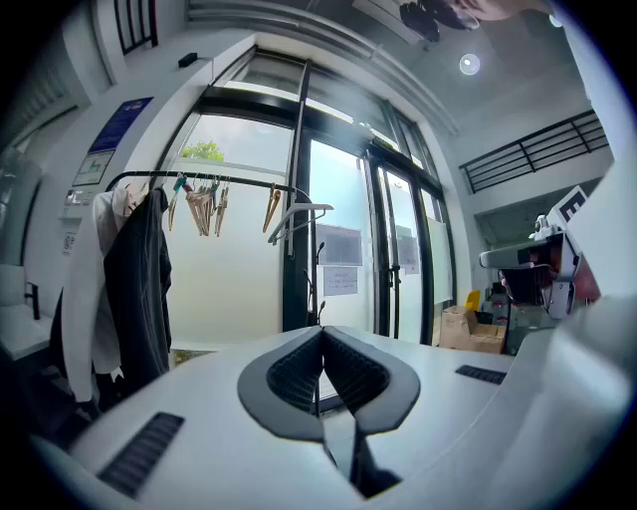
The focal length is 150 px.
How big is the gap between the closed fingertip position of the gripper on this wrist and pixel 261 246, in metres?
0.860

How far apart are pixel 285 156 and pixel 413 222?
156.2 centimetres

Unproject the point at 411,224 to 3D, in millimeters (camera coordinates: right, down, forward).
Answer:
(1080, -352, 1592)

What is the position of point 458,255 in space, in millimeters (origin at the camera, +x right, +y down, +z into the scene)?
(2351, 17, 2018)

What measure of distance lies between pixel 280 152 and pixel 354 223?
83.0cm

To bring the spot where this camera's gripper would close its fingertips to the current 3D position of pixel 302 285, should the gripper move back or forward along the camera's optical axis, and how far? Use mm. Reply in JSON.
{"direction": "forward", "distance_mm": 831}

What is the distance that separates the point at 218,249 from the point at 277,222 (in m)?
0.394

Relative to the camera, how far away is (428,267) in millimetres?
1578

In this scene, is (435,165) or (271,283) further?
(435,165)

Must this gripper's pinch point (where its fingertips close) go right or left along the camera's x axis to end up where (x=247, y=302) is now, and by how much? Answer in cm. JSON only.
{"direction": "left", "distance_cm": 42.9}

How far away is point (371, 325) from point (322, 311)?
0.492 meters

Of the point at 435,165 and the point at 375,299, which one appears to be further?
the point at 435,165

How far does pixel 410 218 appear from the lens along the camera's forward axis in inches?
63.18

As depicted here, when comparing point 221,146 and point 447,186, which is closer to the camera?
point 221,146

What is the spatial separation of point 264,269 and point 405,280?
133.4 cm

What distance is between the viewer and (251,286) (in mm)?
827

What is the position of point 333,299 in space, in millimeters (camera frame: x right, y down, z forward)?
(100, 316, 1031)

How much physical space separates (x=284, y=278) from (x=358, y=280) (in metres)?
0.589

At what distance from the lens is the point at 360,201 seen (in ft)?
4.180

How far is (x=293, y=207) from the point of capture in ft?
2.118

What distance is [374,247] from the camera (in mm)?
1227

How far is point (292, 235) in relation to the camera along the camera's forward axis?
87.7 centimetres

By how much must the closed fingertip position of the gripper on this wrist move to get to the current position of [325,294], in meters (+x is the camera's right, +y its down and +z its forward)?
(0.035, 0.221, 0.901)

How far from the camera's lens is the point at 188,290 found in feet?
2.196

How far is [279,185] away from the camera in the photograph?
2.050 ft

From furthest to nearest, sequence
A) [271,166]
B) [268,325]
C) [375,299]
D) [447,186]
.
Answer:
[447,186] > [375,299] > [271,166] > [268,325]

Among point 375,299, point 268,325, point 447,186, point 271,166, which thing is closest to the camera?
point 268,325
